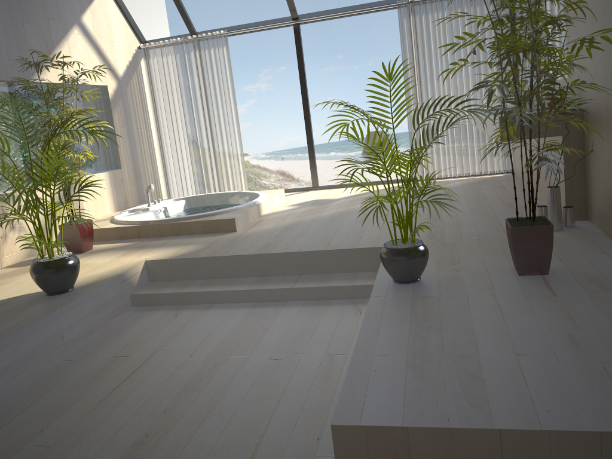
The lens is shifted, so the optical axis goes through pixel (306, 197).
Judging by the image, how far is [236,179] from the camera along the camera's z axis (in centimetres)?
682

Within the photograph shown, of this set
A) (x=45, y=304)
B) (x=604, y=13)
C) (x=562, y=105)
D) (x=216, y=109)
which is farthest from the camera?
(x=216, y=109)

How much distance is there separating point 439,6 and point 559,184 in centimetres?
299

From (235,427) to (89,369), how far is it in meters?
1.13

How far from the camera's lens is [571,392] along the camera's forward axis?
64.3 inches

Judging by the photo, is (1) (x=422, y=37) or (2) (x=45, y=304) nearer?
(2) (x=45, y=304)

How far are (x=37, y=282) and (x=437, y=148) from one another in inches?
176

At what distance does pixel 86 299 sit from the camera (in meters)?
3.35

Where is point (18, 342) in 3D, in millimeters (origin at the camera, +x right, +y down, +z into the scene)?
(-1517, 763, 2795)

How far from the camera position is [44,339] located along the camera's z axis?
2.97 meters

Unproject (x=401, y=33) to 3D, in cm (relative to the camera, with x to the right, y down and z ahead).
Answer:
(110, -190, 610)

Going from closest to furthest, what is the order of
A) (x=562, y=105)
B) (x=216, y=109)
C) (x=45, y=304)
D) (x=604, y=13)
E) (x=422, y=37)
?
(x=562, y=105) < (x=604, y=13) < (x=45, y=304) < (x=422, y=37) < (x=216, y=109)

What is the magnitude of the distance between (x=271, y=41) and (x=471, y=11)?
437 inches

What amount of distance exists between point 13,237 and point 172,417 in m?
3.08

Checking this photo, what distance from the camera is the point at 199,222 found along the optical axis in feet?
15.7

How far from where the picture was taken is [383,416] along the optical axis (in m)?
1.63

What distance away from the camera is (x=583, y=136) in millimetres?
3563

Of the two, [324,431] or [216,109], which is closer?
[324,431]

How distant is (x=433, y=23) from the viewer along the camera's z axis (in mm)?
5991

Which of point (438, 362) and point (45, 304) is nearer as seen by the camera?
point (438, 362)

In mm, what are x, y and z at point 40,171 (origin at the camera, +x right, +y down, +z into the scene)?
(-1735, -169, 3456)

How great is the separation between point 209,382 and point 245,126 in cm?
1429

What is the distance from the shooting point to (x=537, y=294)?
8.02 ft
